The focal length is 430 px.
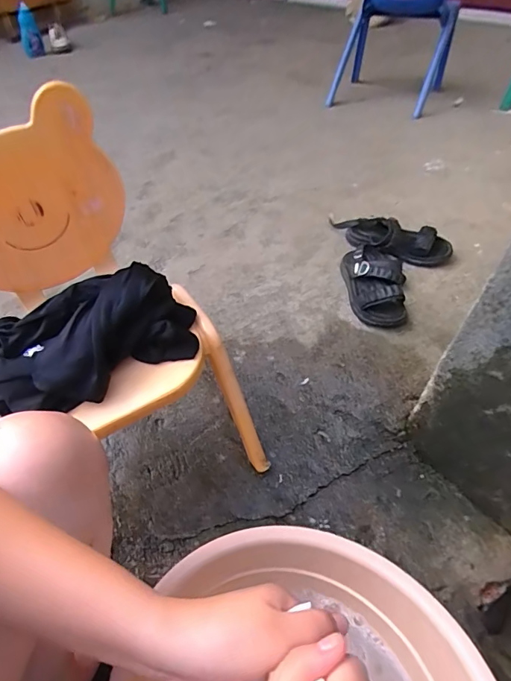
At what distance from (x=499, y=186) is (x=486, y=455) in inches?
29.67

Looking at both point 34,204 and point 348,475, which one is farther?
point 348,475

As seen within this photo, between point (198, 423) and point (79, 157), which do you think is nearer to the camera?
point (79, 157)

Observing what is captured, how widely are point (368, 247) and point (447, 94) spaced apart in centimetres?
93.6

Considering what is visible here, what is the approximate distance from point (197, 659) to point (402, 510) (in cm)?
62.3

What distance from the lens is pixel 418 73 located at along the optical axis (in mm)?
1845

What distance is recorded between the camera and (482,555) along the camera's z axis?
2.403 ft

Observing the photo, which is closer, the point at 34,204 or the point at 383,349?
the point at 34,204

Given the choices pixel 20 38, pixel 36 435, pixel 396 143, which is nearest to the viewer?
pixel 36 435

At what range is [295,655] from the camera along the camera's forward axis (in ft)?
0.759

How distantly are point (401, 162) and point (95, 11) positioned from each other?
1.867m

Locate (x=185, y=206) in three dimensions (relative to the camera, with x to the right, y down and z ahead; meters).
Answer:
(-0.207, -0.359, 1.215)

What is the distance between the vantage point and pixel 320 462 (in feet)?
2.664

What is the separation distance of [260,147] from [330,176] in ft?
0.905

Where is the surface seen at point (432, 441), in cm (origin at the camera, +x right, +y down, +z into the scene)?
(29.8, 18.5, 80.5)

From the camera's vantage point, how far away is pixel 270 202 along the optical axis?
1.208m

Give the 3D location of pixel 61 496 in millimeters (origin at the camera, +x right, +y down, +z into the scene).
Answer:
(-169, 136, 337)

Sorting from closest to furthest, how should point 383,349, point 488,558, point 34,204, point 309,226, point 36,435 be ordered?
point 36,435, point 34,204, point 488,558, point 383,349, point 309,226

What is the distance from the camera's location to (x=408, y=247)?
3.337 feet

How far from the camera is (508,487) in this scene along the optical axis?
2.386 feet

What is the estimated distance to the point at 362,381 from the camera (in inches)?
34.70

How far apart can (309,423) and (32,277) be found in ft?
1.840

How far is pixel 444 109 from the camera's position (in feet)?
5.220
